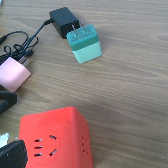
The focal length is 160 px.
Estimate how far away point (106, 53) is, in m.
0.25
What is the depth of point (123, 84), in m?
0.22
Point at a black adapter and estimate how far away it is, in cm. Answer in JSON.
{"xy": [64, 22], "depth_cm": 25.8}
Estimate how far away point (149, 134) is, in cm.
18.8
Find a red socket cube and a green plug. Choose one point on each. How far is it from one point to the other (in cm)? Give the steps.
Red socket cube: at (55, 141), depth ≈ 14.3 cm
Green plug: at (85, 45), depth ≈ 21.9 cm
Difference in the image plane ≈ 11.3 cm
Depth difference = 21.9 − 14.3 = 7.6 cm
Distance = √(difference in the image plane² + depth difference²) = √(11.3² + 7.6²) = 13.6 cm
